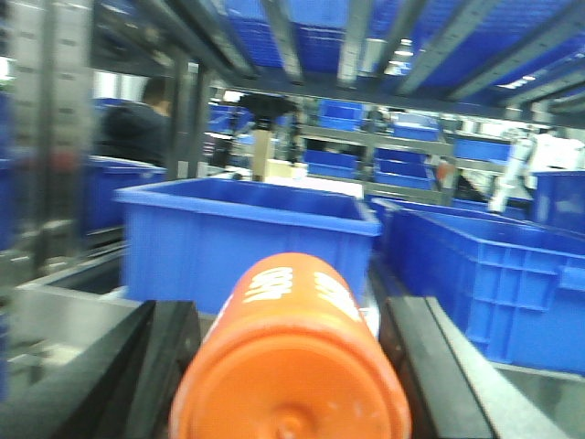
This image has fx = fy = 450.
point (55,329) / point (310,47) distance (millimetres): 780
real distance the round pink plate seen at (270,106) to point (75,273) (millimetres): Not in this picture
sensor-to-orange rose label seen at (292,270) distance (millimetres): No orange rose label in view
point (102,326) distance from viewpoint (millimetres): 600
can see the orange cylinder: True
